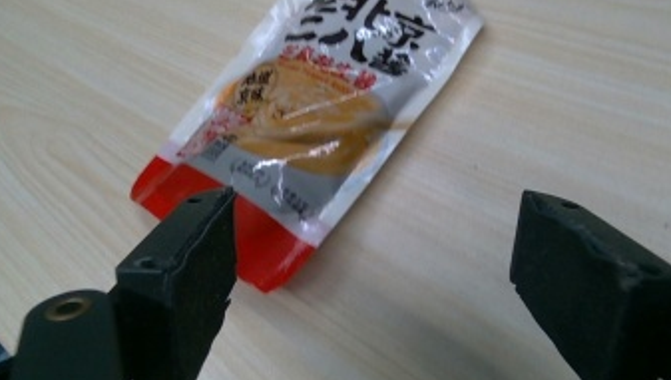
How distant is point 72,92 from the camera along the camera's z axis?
23.0 cm

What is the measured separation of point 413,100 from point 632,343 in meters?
0.117

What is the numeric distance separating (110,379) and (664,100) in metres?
0.184

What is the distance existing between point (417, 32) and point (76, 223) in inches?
6.59

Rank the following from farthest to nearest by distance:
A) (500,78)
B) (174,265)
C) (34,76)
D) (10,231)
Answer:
1. (34,76)
2. (10,231)
3. (500,78)
4. (174,265)

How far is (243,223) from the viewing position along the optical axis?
0.467ft

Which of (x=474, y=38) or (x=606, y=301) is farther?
(x=474, y=38)

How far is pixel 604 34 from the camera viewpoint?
0.171 meters

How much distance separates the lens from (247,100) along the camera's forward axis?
182mm

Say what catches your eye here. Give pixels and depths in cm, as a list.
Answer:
- pouch [319,114]: 16.4 cm

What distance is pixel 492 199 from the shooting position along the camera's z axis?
5.91 inches

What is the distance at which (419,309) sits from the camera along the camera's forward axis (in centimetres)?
13.9

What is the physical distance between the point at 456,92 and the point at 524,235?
95mm

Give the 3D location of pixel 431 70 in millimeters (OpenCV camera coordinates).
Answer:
(38, -47, 171)

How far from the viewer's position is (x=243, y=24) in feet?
0.731

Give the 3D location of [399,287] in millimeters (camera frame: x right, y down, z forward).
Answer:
(21, 32, 144)

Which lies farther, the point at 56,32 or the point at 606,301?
the point at 56,32

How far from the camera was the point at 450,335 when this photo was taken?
0.134 m
